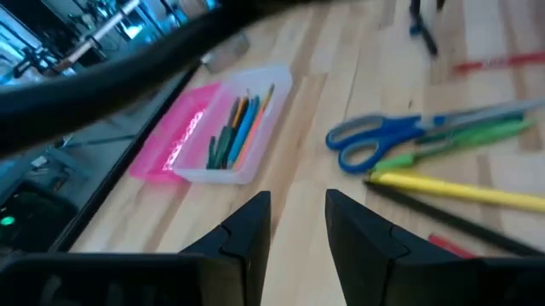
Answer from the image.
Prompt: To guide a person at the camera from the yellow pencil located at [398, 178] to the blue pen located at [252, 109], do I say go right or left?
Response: Left

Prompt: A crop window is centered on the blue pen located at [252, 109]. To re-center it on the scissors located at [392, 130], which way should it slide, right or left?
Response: Right

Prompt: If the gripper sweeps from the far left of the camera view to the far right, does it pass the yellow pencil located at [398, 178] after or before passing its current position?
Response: After

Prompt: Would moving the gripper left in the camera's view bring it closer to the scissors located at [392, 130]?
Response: No

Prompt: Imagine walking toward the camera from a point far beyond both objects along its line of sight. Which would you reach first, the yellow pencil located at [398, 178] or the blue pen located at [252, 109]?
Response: The blue pen

